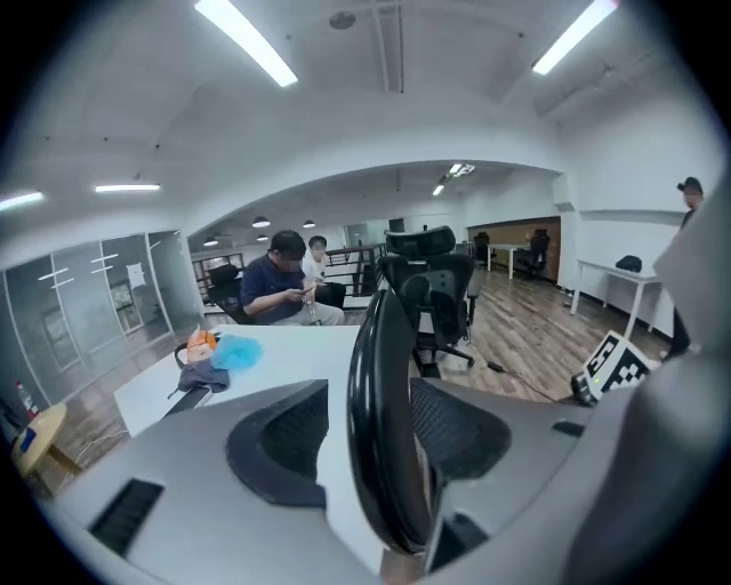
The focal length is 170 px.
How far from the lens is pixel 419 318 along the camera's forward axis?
43.40 inches

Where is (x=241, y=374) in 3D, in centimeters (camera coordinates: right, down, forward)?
(-36.0, 23.1, 40.6)

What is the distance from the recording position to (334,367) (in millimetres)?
428

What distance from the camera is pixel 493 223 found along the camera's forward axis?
424.1cm

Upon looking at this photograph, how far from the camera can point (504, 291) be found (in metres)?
2.759

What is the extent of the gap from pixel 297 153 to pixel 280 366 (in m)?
3.374

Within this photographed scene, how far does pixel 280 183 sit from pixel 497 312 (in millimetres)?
4130

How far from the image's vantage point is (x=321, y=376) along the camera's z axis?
0.396m

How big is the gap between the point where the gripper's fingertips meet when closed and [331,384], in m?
0.314

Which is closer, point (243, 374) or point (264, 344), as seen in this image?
point (243, 374)

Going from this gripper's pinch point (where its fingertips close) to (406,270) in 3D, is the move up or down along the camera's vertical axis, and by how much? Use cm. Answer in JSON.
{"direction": "up", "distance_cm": 18.5}

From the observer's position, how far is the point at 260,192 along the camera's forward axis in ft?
9.024

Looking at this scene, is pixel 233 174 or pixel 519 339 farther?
pixel 233 174

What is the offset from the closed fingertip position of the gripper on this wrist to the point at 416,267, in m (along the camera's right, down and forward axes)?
(0.255, -0.192, 0.783)

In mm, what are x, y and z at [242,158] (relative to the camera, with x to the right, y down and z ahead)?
(-2501, -2742, 2491)

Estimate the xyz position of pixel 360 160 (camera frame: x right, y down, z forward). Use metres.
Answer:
(-0.100, -2.071, 2.285)

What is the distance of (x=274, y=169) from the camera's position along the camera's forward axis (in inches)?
99.64

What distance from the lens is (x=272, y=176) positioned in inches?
101.94

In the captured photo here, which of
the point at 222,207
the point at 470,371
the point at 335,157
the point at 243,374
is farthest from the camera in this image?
the point at 222,207

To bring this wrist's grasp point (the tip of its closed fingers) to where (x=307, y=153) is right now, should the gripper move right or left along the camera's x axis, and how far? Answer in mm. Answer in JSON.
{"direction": "left", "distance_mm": 995}

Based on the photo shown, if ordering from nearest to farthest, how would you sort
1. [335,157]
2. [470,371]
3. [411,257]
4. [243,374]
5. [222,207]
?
[243,374] < [411,257] < [470,371] < [335,157] < [222,207]

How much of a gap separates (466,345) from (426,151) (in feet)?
8.847

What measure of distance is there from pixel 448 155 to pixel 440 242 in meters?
2.400

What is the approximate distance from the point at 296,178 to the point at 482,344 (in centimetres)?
362.2

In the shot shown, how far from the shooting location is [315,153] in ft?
7.624

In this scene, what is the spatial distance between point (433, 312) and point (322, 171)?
109.79 inches

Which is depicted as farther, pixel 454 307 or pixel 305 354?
pixel 454 307
